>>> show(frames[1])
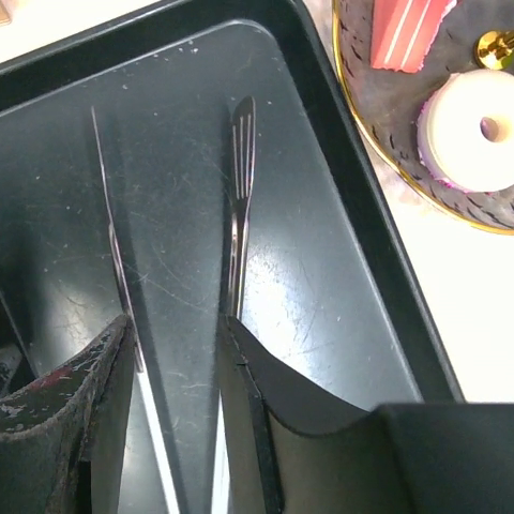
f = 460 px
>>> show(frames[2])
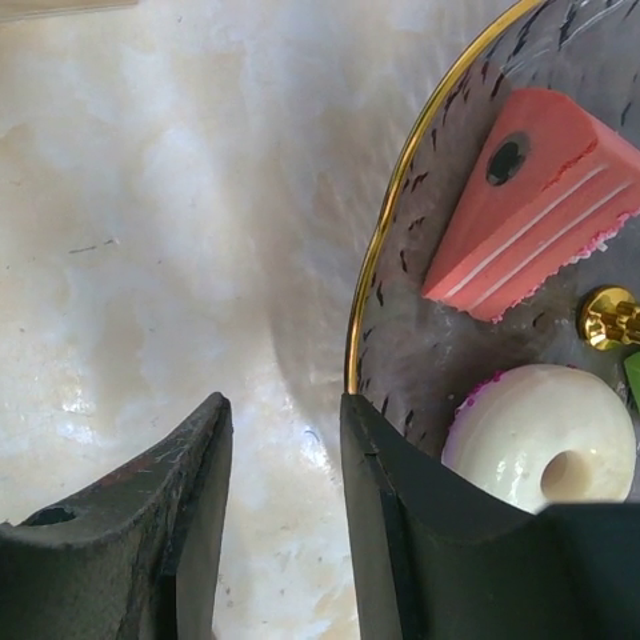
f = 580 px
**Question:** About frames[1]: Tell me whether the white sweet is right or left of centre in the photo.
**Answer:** right

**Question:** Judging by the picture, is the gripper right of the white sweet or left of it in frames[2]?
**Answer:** left

